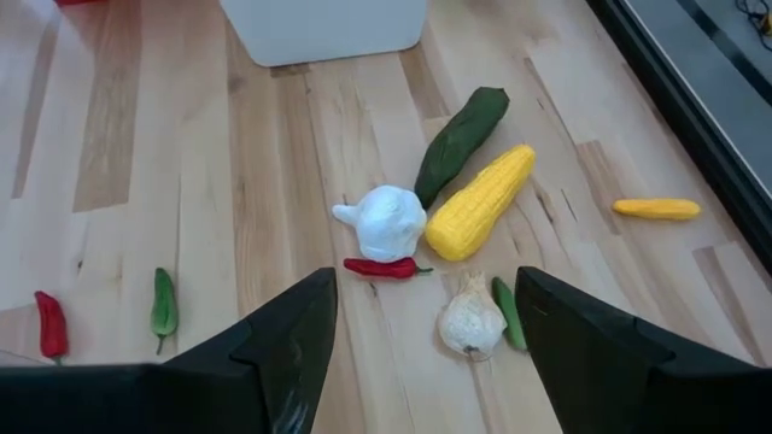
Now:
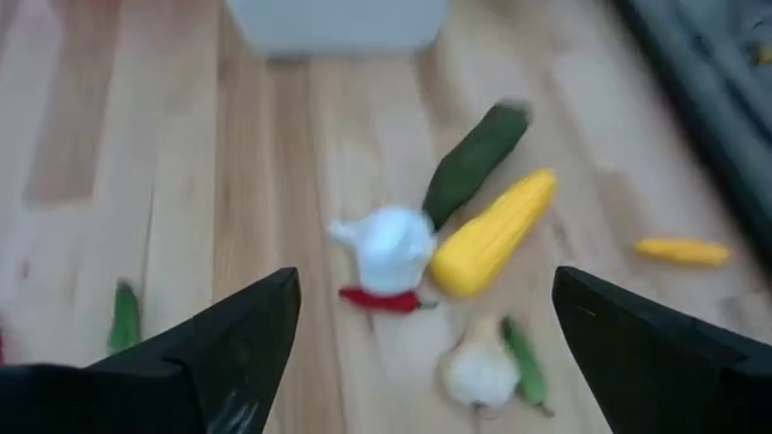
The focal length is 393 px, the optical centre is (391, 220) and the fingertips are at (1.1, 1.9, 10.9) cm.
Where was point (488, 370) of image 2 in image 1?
[478, 319]
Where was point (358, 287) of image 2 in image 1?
[361, 259]
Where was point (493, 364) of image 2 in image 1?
[482, 313]
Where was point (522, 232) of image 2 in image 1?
[503, 199]
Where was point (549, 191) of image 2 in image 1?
[526, 163]
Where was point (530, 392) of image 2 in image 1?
[516, 338]
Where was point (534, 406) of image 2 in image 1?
[520, 350]
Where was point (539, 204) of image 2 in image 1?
[518, 176]
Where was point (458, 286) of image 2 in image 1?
[448, 252]
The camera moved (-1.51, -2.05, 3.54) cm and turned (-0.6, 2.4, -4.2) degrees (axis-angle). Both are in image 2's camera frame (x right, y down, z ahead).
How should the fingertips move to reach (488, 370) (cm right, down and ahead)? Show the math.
Same point in image 1: (478, 319)
Lens distortion: small
Without the rotation = (478, 319) rotated by (0.6, -2.4, 4.2) degrees = (453, 319)
Parallax in y = 319 − 370 = -51 px
Pixels from centre = 319 − 220 = 99 px
Depth = (focal length × move down − pixels from centre × move ahead) / parallax = (393 × (-2.05) − 99 × 3.54) / (-51) = (-805.65 − 350.46) / (-51) = -1156.11 / (-51) = 22.7 cm
Right of the camera ≈ 5.7 cm
Down from the camera ≈ 8.8 cm
From the fingertips = (right, down, depth) − fingertips = (5.7, 8.8, 22.7) − (1.1, 1.9, 10.9) = (4.6, 6.9, 11.8) cm
Between the fingers? no
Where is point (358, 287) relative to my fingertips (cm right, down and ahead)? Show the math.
Same point in image 1: (361, 259)
Lens distortion: small
Without the rotation = (361, 259) rotated by (0.6, -2.4, 4.2) degrees = (342, 252)
Parallax in y = 252 − 287 = -35 px
Pixels from centre = 252 − 220 = 32 px
Depth = (focal length × move down − pixels from centre × move ahead) / parallax = (393 × (-2.05) − 32 × 3.54) / (-35) = (-805.65 − 113.28) / (-35) = -918.93 / (-35) = 26.3 cm
Right of the camera = (x − centre x) × depth / focal length = (358 − 391) × 26.3 / 393 = -2.2 cm
Down from the camera = (y − centre y) × depth / focal length = (287 − 220) × 26.3 / 393 = 4.5 cm
From the fingertips = (right, down, depth) − fingertips = (-2.2, 4.5, 26.3) − (1.1, 1.9, 10.9) = (-3.3, 2.6, 15.4) cm
Between the fingers? no
